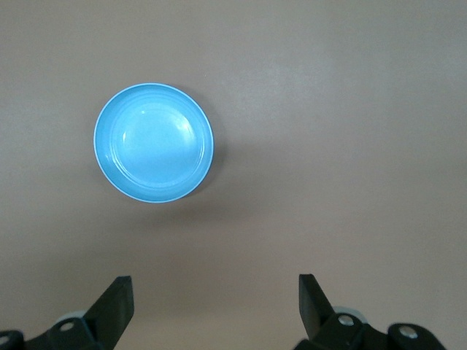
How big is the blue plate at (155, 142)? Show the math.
Physical size ≈ 19.6 cm
Edge pixels: (153, 83), (153, 202)
Size in pixels = 202 - 83 = 119 px
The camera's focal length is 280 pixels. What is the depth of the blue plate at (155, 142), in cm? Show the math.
Depth = focal length * physical size / size in pixels = 280 * 19.6 / 119 = 46.1 cm
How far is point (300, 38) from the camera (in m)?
0.46
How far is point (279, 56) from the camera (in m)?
0.46
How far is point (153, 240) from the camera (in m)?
0.52
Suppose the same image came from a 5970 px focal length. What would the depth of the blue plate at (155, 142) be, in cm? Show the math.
Depth = focal length * physical size / size in pixels = 5970 * 19.6 / 119 = 983.3 cm
